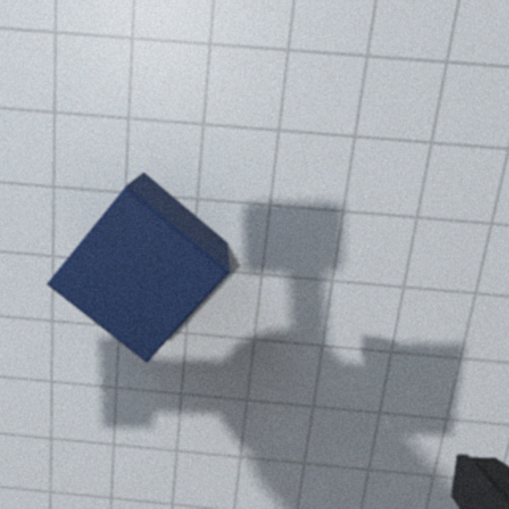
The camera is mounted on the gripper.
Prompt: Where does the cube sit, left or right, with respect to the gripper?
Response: left

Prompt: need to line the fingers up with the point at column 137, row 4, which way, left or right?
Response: left

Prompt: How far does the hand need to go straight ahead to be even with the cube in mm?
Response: ~90 millimeters

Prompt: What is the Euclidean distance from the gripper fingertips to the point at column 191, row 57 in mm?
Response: ~162 millimeters

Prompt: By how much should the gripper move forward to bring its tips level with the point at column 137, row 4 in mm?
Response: ~134 millimeters

